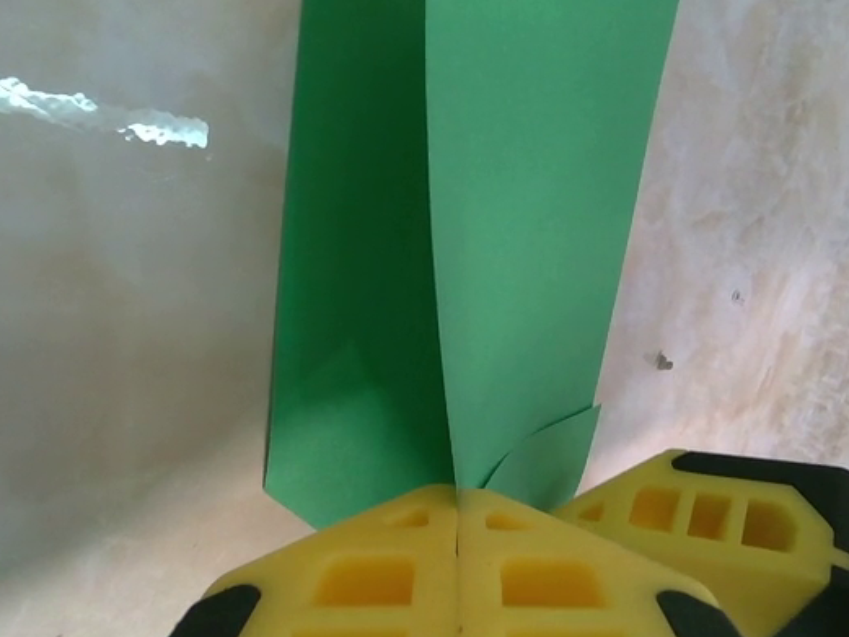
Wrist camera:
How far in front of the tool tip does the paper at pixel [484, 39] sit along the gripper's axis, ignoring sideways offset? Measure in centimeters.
3.0
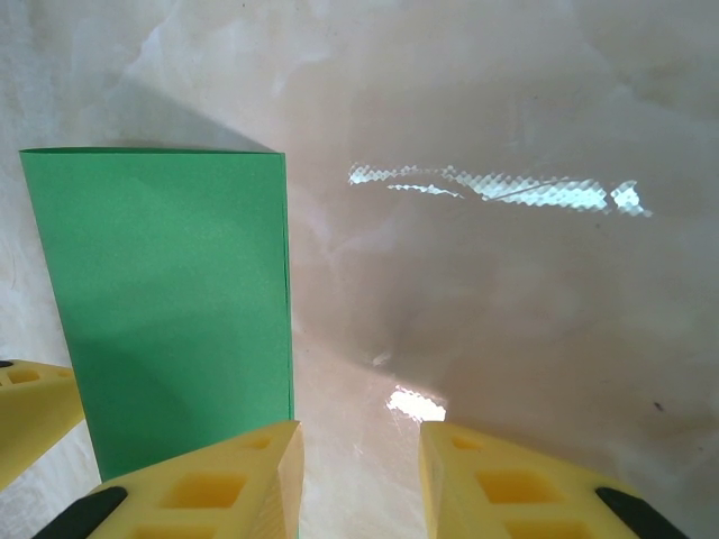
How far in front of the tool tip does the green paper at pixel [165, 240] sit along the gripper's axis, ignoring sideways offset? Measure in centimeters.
3.4
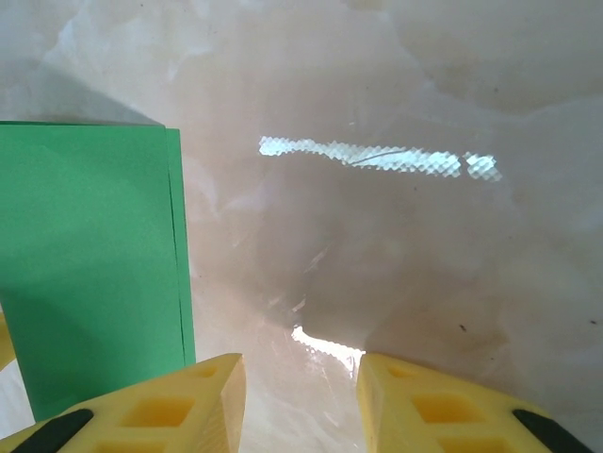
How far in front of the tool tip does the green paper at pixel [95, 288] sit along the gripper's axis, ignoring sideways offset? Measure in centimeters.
2.9
